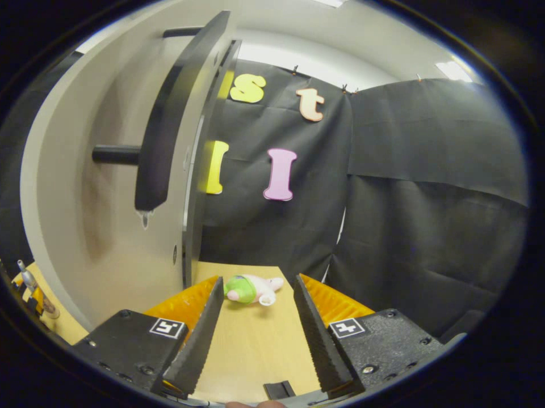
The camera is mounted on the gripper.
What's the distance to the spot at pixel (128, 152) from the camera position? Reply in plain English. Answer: Looks like 49 mm.
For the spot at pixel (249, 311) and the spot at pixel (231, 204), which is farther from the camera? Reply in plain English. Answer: The spot at pixel (231, 204) is farther.
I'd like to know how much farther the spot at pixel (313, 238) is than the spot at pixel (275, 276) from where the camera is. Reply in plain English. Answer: It's 272 mm farther away.
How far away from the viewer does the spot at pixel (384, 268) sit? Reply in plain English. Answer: I'd estimate 761 mm.
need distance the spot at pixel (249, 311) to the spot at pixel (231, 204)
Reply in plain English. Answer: roughly 585 mm
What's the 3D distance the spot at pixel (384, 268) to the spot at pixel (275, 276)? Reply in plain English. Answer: ~569 mm
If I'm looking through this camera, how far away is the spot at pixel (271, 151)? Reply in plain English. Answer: Approximately 938 mm.
